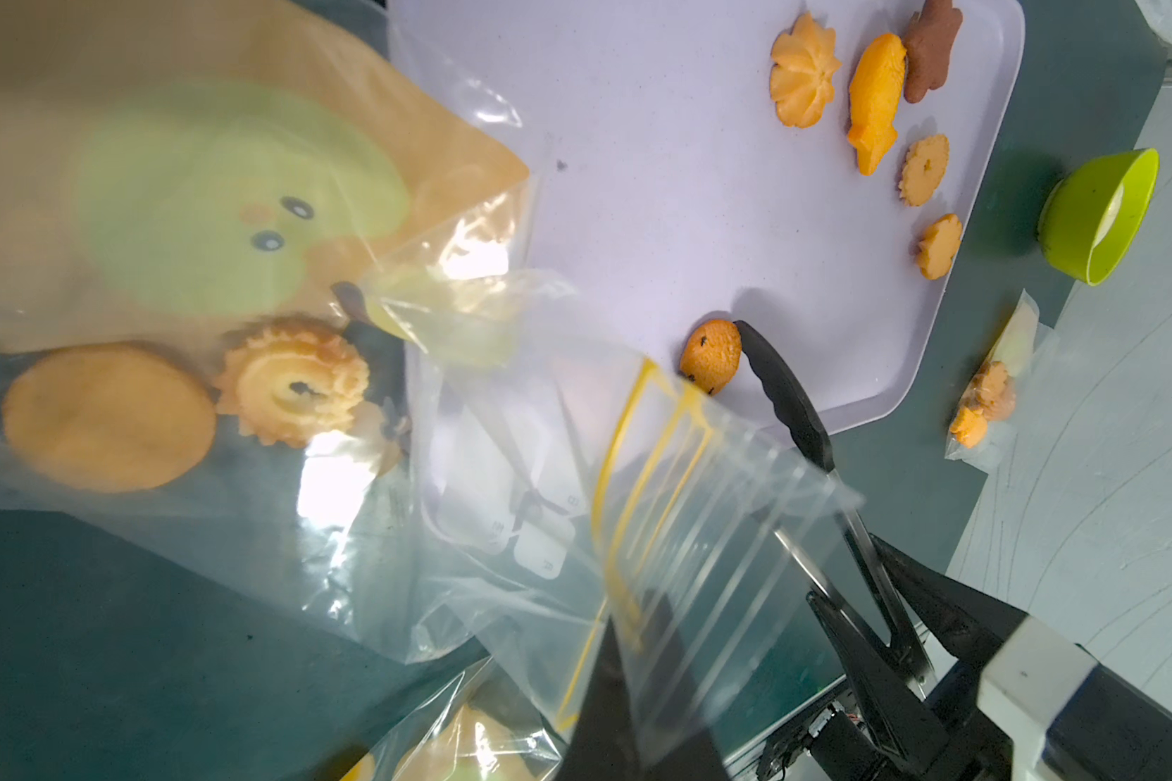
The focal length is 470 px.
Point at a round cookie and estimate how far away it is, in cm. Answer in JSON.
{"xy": [106, 418], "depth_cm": 12.2}
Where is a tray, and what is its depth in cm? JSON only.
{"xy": [703, 210], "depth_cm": 22.5}
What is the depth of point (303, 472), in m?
0.16
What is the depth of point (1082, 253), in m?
0.41
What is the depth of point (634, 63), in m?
0.18
